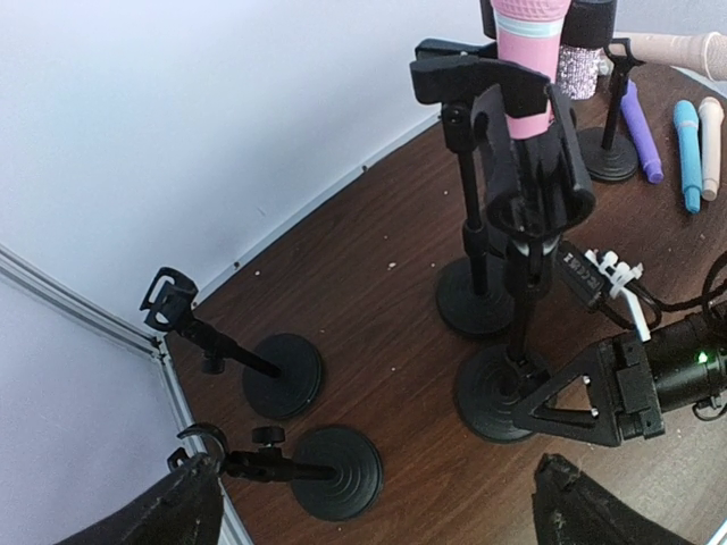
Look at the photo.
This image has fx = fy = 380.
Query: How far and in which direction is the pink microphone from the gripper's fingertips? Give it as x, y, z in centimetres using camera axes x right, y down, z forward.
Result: (7.2, -17.5, 4.8)
